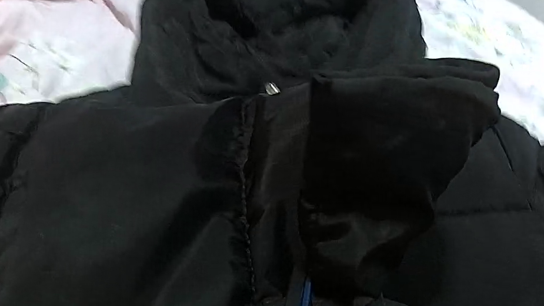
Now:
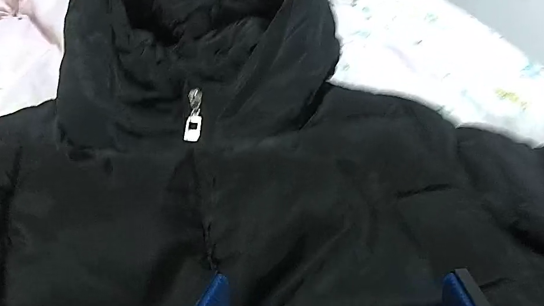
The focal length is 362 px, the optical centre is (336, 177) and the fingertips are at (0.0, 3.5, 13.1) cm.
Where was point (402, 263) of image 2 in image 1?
[475, 287]
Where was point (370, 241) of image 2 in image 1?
[440, 257]
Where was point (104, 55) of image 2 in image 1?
[181, 43]
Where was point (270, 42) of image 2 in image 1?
[353, 42]
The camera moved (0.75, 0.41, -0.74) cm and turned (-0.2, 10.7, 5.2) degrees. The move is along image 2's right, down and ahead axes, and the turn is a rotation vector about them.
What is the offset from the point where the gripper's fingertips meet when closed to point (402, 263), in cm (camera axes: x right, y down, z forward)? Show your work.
In image 1: (475, 287)
Lens distortion: too large to triangulate
Depth ≈ 18.4 cm
Right of the camera ≈ 3.5 cm
Down from the camera ≈ 4.5 cm
Offset = (right, down, depth) - fingertips = (3.5, 4.5, 18.4) - (0.0, 3.5, 13.1) = (3.5, 1.0, 5.3) cm
Between the fingers? no
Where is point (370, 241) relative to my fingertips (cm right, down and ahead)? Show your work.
In image 1: (440, 257)
Lens distortion: too large to triangulate
Depth ≈ 18.7 cm
Right of the camera = (x - centre x) × depth / focal length = (370 - 336) × 18.7 / 362 = 1.8 cm
Down from the camera = (y - centre y) × depth / focal length = (241 - 177) × 18.7 / 362 = 3.3 cm
Offset = (right, down, depth) - fingertips = (1.8, 3.3, 18.7) - (0.0, 3.5, 13.1) = (1.8, -0.2, 5.6) cm
Between the fingers? no
